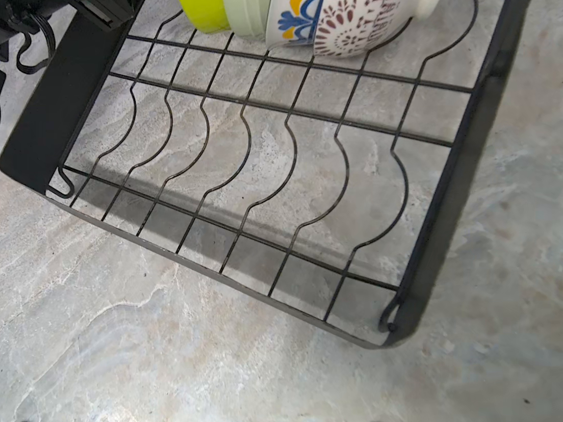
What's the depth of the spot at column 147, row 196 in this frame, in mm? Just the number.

275

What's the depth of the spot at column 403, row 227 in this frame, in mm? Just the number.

248

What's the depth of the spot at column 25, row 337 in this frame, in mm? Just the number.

250

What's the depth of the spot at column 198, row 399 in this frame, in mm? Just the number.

224

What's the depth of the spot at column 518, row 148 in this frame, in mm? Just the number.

262

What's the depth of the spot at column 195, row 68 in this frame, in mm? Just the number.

310

